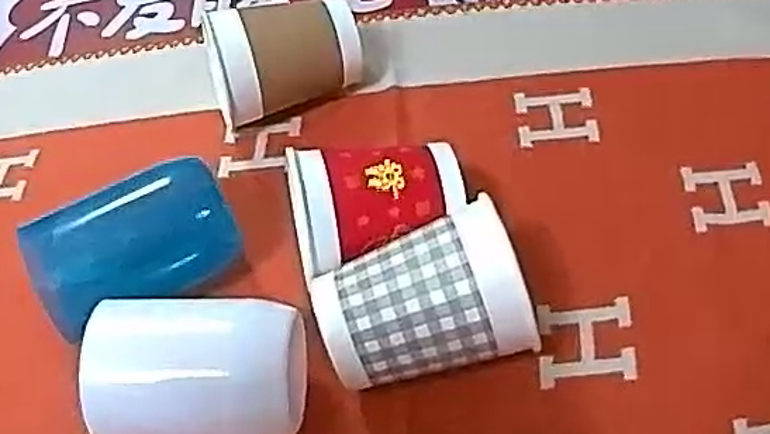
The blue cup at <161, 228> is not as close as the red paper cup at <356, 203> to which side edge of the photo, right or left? Right.
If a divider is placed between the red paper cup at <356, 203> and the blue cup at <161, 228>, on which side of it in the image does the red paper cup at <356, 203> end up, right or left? Right.
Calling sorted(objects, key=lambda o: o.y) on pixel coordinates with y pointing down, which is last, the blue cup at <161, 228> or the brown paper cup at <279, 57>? The blue cup.
